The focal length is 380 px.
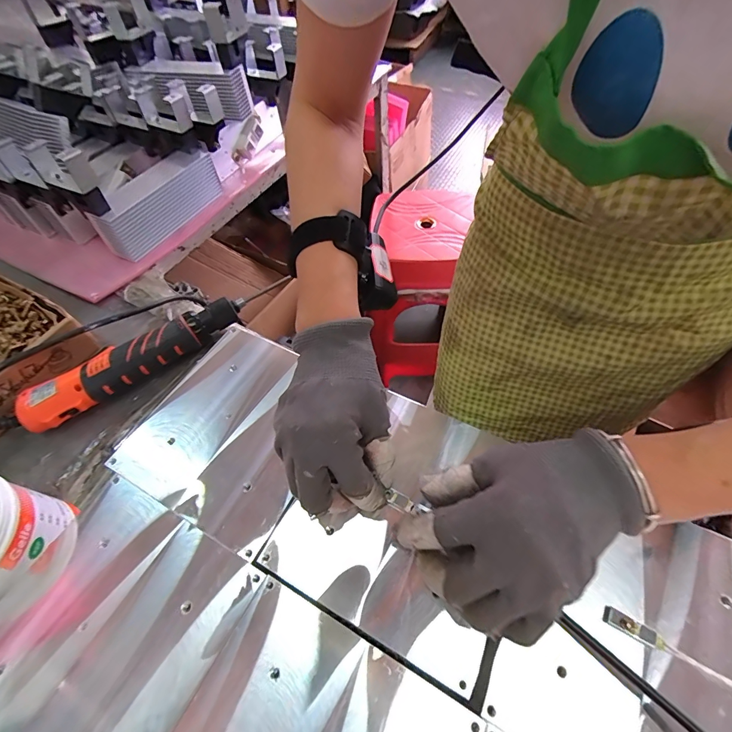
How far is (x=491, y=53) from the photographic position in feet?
0.664

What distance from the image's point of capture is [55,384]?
0.375 m

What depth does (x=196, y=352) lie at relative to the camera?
16.81 inches

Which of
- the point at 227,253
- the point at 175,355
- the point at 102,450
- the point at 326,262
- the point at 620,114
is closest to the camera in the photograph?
the point at 620,114

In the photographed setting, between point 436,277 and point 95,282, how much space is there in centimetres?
68.1

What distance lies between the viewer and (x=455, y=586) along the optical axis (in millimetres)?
194

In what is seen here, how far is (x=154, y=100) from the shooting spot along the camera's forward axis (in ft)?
1.736

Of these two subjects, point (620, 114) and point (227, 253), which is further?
point (227, 253)

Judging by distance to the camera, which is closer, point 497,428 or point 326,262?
point 326,262

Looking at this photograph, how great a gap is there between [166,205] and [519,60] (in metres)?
0.489

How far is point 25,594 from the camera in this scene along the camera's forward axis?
0.836ft

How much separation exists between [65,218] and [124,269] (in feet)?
0.397

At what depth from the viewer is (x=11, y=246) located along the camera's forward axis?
22.69 inches

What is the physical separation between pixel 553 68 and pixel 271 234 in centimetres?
107.2

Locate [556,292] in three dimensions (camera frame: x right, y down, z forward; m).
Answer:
(0.203, -0.078, 0.401)

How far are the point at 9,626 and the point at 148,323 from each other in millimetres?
312

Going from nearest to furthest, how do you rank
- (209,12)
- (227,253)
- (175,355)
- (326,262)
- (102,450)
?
(326,262) < (102,450) < (175,355) < (209,12) < (227,253)

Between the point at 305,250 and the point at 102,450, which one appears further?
the point at 102,450

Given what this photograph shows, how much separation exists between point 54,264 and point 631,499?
2.351 feet

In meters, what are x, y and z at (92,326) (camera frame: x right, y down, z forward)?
(-0.297, -0.043, 0.408)

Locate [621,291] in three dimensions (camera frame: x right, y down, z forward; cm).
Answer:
(25.1, -7.3, 36.9)

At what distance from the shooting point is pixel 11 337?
0.412 m

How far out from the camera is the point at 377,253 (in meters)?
0.339
